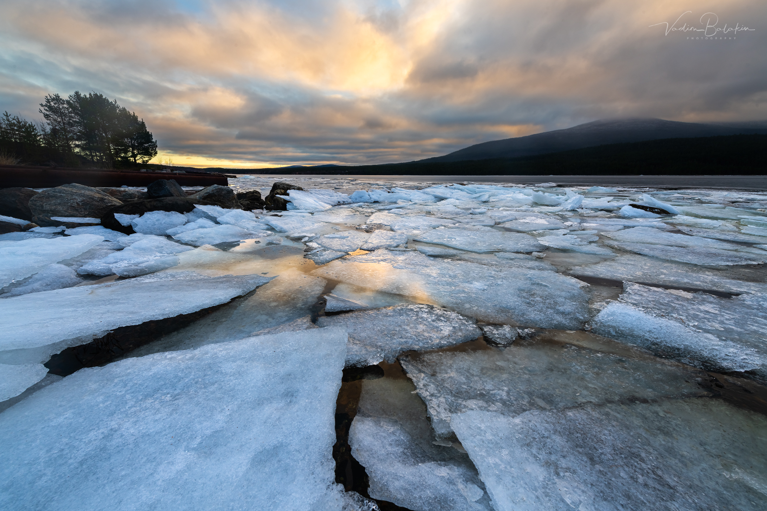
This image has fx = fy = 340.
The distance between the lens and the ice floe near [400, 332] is 7.3 feet.
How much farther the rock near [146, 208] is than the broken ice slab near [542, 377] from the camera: 9.1 feet.
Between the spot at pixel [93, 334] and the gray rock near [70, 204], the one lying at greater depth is the gray rock near [70, 204].
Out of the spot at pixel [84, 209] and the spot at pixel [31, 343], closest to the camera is the spot at pixel [31, 343].
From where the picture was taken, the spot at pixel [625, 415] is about 5.7 feet away.
